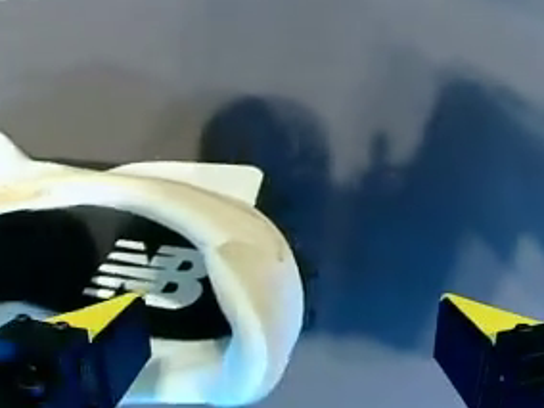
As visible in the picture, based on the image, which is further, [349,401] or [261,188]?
[349,401]

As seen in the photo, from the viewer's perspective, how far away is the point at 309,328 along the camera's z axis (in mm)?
230

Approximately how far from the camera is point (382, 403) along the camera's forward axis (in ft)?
0.804

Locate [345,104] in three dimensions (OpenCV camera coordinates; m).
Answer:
(0.040, -0.054, 0.213)

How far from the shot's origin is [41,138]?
7.72 inches

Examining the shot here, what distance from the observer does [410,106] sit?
0.715 feet

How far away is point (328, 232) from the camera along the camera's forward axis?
22.3cm

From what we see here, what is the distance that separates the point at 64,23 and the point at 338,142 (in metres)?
0.169

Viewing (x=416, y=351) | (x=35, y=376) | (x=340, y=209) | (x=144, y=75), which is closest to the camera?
(x=35, y=376)

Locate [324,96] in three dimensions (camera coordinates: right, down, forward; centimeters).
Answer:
(2.8, -5.8, 21.1)

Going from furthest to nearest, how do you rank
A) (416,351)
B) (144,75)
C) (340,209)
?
(416,351) → (340,209) → (144,75)

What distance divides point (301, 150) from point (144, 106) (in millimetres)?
87

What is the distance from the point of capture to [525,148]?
23.2 centimetres

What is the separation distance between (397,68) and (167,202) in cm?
16.0

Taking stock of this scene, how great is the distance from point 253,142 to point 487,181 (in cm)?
15.0

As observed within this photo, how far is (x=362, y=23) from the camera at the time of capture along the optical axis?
0.208m

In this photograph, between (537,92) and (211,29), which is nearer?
(211,29)

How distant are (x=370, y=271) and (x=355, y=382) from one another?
0.254 feet

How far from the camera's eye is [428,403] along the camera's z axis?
0.822 ft

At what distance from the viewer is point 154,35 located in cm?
19.6

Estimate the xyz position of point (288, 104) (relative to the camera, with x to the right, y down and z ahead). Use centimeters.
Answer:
(0.9, -5.3, 21.0)

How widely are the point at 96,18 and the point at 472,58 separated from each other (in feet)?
0.743

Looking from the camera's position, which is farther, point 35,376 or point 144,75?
point 144,75
